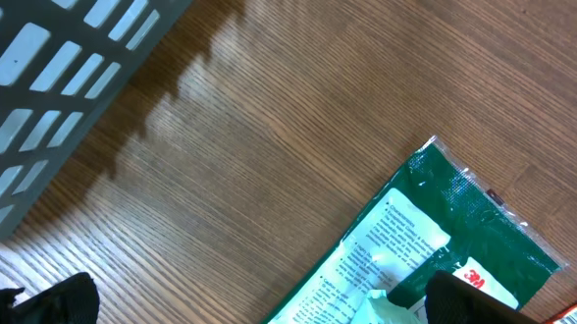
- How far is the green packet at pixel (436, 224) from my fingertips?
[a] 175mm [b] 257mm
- a
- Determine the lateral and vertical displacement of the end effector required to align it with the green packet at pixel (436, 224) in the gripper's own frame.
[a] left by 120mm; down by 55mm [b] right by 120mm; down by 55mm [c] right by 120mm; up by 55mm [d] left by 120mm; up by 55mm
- b
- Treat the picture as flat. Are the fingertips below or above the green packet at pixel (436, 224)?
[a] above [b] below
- b
